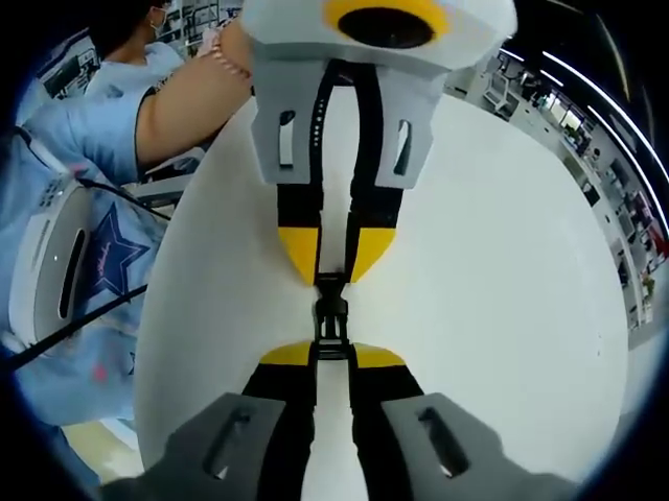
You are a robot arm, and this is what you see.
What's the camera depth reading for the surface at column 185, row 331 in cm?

Roughly 11.8 cm.

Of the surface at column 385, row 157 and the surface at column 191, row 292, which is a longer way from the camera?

The surface at column 191, row 292.

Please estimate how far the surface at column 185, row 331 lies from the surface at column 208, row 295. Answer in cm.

Roughly 3.2 cm.

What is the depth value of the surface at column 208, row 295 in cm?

Roughly 13.3 cm.

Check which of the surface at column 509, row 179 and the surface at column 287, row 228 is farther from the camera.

The surface at column 509, row 179.

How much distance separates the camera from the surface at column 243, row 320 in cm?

Roughly 12.8 cm.

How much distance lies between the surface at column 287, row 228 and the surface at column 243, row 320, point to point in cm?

Roughly 6.9 cm.

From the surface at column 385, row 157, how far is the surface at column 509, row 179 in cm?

Roughly 32.5 cm.

